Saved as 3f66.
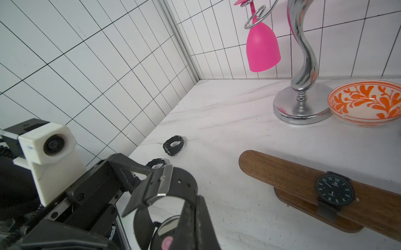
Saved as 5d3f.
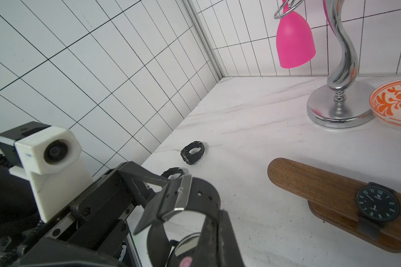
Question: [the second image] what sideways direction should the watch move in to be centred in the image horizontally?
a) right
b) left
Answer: b

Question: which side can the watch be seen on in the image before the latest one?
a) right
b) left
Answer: a

